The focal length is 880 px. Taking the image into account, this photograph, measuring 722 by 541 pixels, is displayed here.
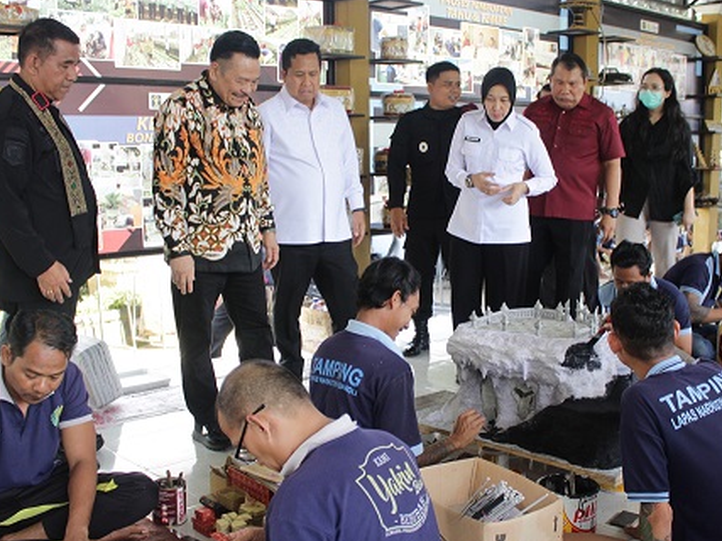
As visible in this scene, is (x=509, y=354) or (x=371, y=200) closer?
(x=509, y=354)

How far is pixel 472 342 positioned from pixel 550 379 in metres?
0.34

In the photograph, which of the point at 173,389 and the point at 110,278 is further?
the point at 110,278

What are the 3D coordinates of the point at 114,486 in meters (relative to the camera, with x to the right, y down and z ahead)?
(-0.82, 0.72, 2.96)

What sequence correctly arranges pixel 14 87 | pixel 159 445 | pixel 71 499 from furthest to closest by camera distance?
pixel 159 445 → pixel 14 87 → pixel 71 499

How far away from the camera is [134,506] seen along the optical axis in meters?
2.97

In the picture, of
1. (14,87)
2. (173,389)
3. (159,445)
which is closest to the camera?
(14,87)

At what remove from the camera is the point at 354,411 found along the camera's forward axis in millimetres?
2494

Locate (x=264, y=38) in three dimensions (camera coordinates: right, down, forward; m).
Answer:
(-0.62, -1.50, 5.70)

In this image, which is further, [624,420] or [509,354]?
[509,354]

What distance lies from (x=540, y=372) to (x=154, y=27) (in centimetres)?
316

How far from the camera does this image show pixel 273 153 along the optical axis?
424 cm

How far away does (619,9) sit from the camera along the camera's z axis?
8.50 m

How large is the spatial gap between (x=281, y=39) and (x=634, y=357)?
4039mm

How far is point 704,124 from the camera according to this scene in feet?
31.4

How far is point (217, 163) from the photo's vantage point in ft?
11.9

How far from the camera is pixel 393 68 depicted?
6.48 metres

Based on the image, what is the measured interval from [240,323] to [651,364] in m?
2.06

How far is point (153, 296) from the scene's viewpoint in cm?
595

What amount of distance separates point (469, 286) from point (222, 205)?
5.03 feet

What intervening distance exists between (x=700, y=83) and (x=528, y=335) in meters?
7.49

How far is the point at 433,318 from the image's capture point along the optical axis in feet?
22.3

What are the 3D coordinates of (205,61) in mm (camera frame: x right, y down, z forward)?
(-939, -1262, 5370)
